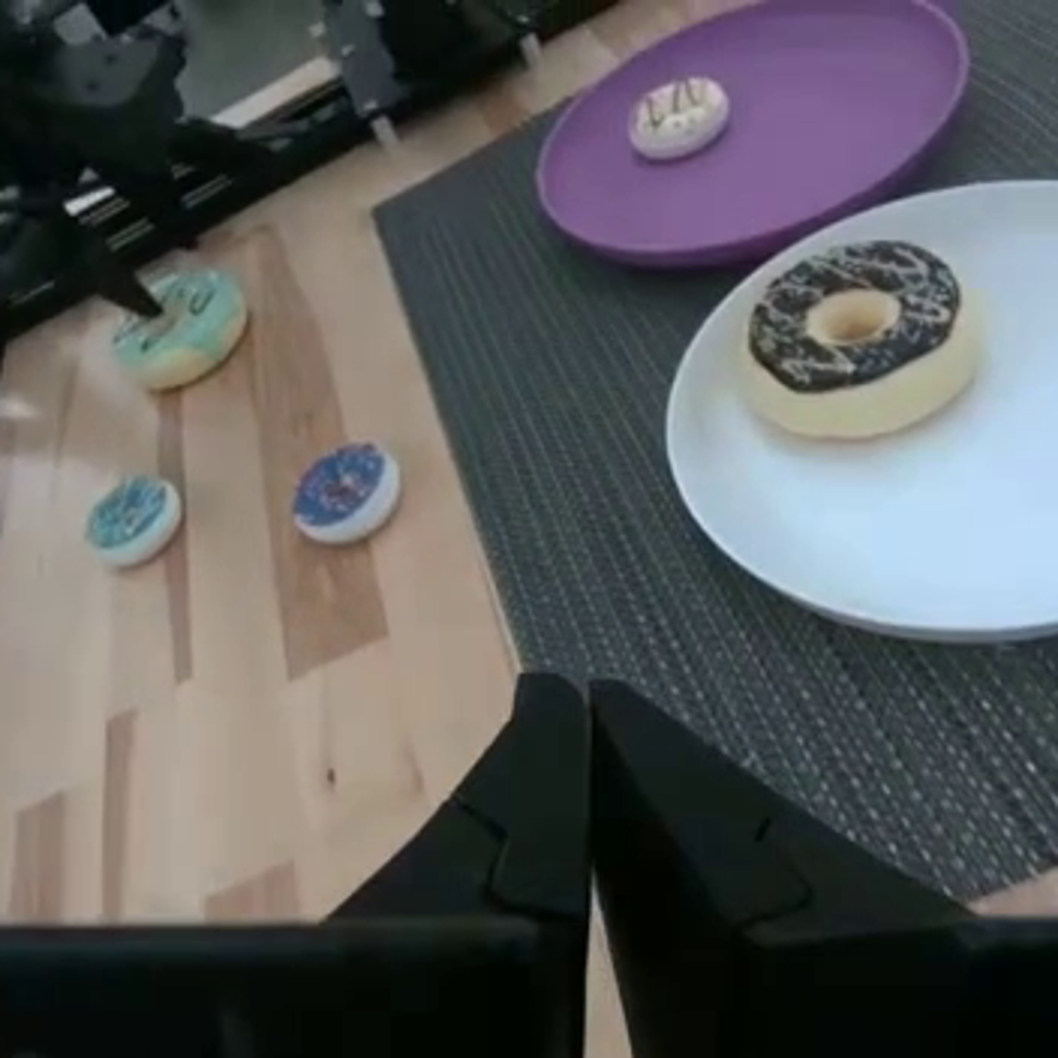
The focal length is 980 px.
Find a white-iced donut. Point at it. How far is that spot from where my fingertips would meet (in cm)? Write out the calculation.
Where the fingertips would meet: pixel (583, 714), depth ~ 10.9 cm
White-iced donut: pixel (677, 124), depth ~ 47.4 cm
Ahead = object depth - fingertip depth = 47.4 - 10.9 = 36.5 cm
Right of the fingertips ~ 8.2 cm
Down from the fingertips ~ -22.6 cm
Straight-line distance = sqrt(ahead**2 + right**2 + down**2) = sqrt(36.5**2 + 8.2**2 + (-22.6)**2) = 43.7 cm
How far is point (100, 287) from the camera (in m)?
0.53
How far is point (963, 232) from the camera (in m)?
0.37
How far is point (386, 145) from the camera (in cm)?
62.8
